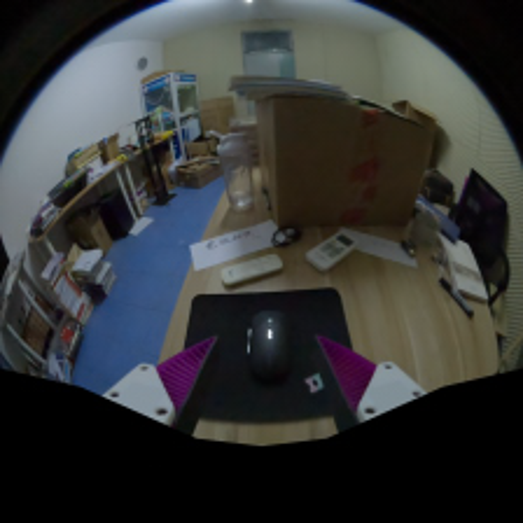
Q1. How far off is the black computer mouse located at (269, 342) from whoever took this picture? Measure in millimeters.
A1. 250 millimeters

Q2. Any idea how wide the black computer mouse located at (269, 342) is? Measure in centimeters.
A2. 4.9 centimeters

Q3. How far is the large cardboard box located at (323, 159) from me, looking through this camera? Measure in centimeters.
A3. 36.1 centimeters

